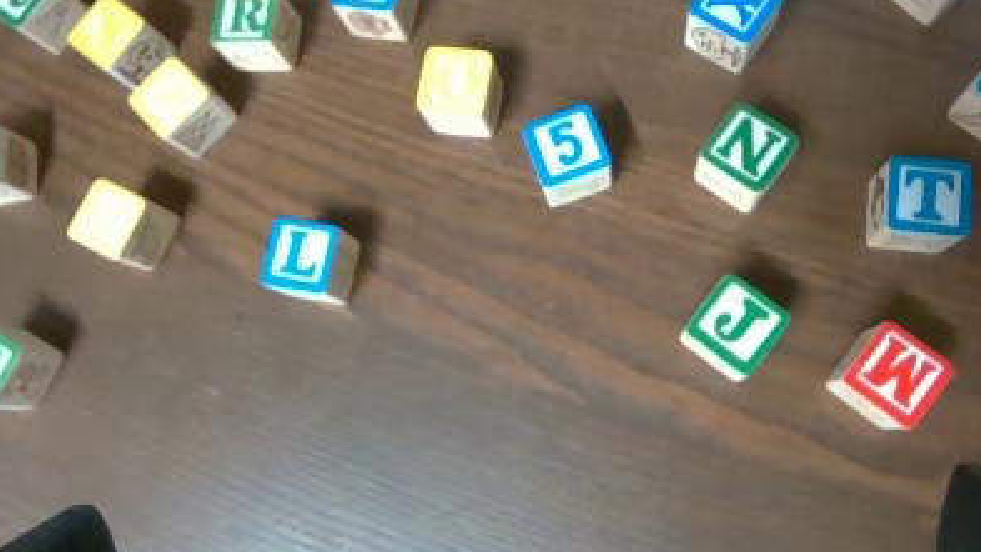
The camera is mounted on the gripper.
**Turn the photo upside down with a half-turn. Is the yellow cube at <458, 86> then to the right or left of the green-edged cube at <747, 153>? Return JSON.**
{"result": "right"}

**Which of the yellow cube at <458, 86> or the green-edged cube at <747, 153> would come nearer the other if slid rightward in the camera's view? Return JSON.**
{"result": "the yellow cube"}

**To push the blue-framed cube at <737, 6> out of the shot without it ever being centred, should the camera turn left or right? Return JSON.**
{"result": "left"}

